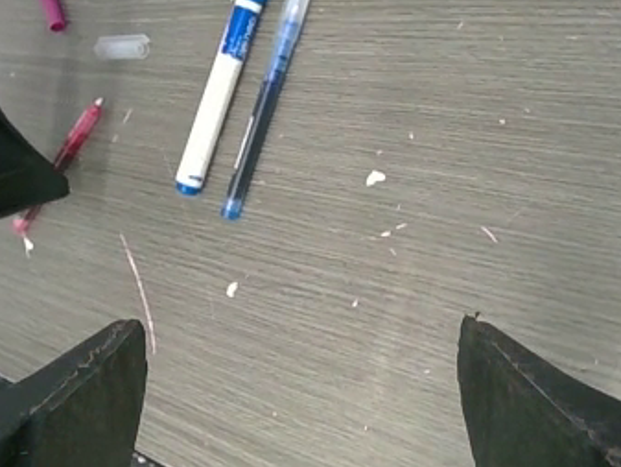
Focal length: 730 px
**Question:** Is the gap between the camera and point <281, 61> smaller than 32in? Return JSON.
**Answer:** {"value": true}

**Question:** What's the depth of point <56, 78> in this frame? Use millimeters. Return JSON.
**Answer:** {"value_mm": 501}

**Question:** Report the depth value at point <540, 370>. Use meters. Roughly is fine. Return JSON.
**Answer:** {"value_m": 0.11}

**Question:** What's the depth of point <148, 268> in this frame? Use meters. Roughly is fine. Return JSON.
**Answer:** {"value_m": 0.44}

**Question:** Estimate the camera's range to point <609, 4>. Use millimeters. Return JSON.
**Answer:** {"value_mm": 302}

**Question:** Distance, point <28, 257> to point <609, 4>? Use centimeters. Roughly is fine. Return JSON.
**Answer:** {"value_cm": 40}

